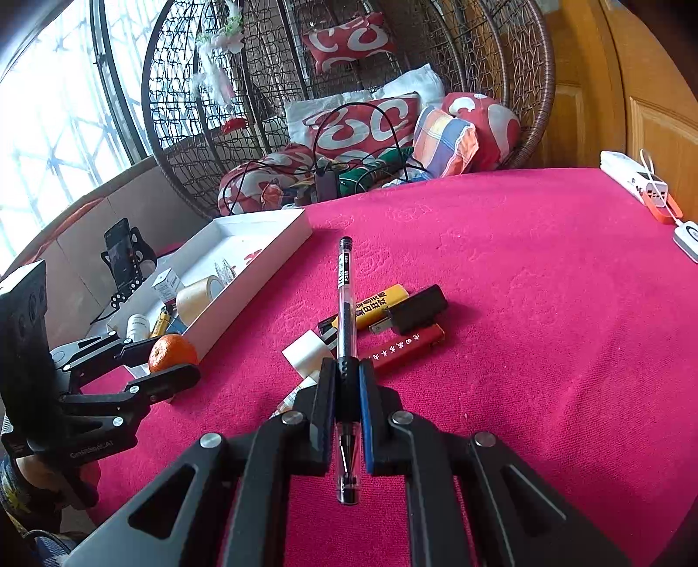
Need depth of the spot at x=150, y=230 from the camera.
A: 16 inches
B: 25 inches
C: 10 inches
B
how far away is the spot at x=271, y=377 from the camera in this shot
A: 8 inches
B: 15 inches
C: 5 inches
A
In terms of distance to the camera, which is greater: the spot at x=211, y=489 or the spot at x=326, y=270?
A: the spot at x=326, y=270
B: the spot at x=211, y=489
A
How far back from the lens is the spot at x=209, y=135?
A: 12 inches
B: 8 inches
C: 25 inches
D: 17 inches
C
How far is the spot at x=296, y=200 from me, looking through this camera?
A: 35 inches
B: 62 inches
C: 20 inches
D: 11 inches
C
